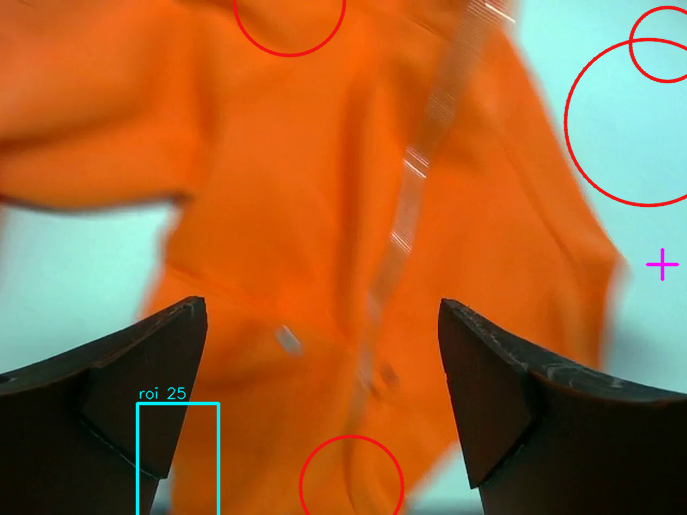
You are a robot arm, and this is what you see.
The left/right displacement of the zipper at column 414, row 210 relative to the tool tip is 76 mm right.
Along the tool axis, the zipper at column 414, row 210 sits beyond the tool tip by 203 mm.
